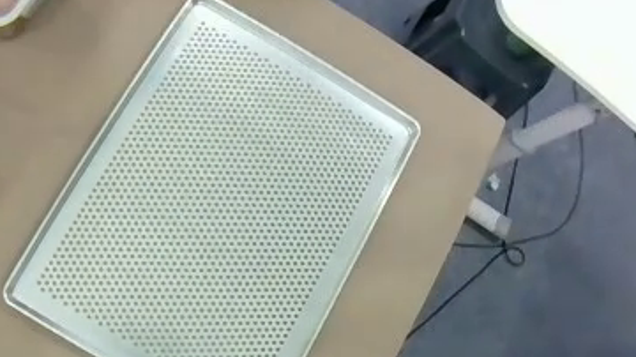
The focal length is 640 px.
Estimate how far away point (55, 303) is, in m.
0.644
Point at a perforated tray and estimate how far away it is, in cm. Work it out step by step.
Location: (196, 246)
Edges: (95, 140), (339, 287)
Size in the image = √((339 - 95)² + (287 - 140)²) = 285 px
Actual size ≈ 30.5 cm
Distance = focal length · actual size / size in the image = 640 · 30.5 / 285 = 68.5 cm
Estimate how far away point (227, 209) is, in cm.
67.8
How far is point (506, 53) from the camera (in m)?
1.268
